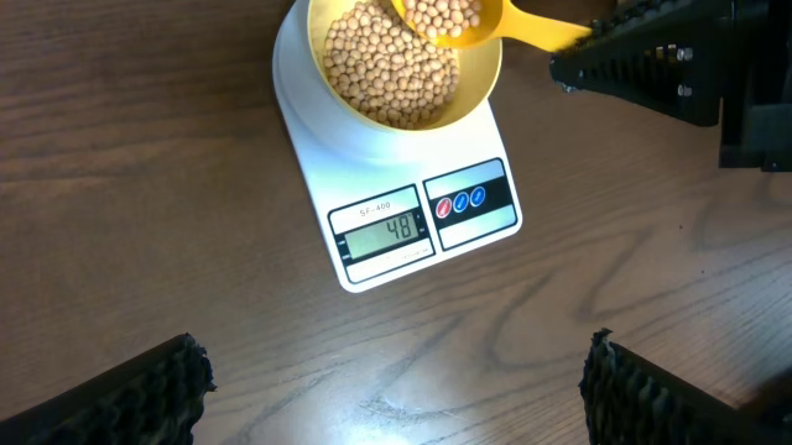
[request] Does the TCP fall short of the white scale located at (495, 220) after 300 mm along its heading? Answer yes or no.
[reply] no
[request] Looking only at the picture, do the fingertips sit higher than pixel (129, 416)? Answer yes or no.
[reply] yes
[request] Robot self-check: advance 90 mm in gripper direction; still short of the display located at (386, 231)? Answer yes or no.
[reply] yes
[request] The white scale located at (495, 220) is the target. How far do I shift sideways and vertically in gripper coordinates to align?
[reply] 75 mm to the right and 64 mm down
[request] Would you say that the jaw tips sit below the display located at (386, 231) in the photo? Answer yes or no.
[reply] yes
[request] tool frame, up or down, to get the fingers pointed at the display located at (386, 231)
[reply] down
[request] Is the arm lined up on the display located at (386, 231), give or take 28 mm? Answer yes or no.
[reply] no
